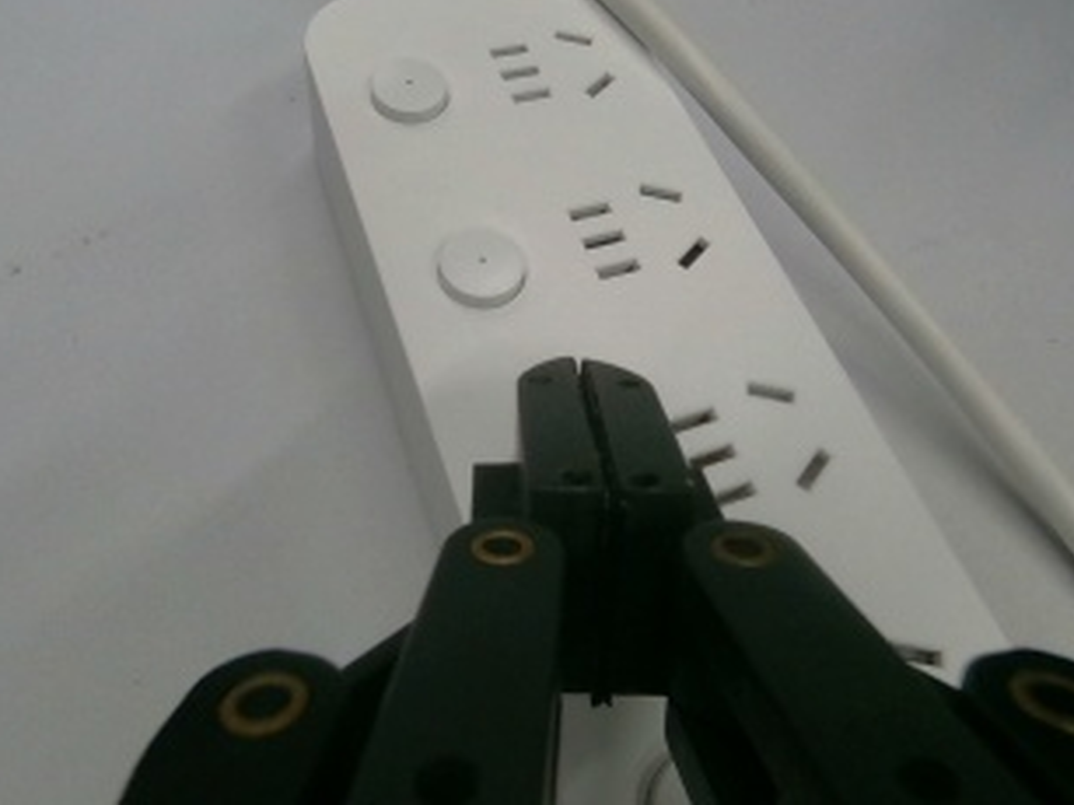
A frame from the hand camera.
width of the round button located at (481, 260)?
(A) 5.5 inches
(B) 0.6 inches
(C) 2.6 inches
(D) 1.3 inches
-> B
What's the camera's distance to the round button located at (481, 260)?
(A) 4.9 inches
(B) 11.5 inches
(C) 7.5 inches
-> A
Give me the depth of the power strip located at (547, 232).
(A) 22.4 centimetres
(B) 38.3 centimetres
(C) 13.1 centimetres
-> C
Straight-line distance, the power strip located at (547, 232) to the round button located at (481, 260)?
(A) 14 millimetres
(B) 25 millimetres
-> A
